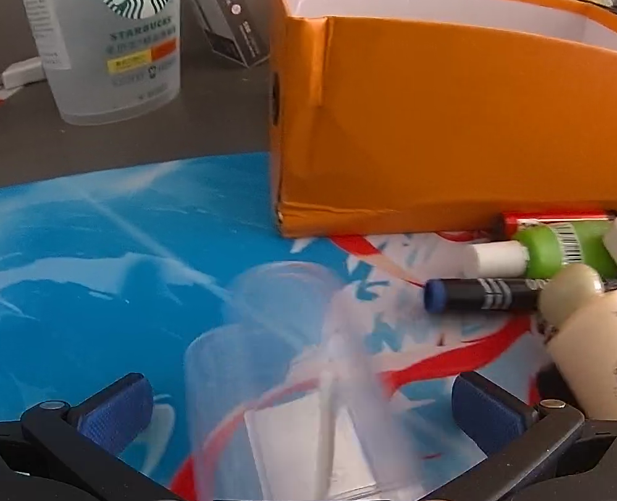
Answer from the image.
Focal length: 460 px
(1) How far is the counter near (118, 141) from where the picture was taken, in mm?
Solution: 302 millimetres.
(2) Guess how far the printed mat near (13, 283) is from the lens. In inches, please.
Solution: 7.6 inches.
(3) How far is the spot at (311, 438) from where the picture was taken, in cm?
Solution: 14.2 centimetres.
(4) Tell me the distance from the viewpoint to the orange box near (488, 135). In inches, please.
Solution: 7.3 inches.
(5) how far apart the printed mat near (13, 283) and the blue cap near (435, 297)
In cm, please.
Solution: 19.5 centimetres.
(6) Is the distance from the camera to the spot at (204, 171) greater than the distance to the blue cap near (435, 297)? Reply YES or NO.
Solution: YES.
